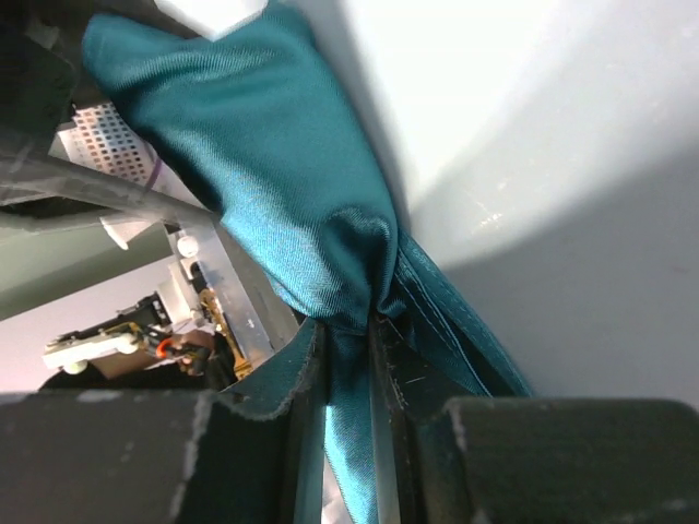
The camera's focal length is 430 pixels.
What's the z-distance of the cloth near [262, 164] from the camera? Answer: 116 millimetres
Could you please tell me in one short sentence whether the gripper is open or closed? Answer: The gripper is closed, pinching the item between its fingers.
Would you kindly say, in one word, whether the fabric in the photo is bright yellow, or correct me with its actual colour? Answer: Teal
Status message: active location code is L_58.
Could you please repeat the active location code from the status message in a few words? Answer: Location code L_58.
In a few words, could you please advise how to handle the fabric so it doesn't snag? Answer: Lift slowly, without tugging.
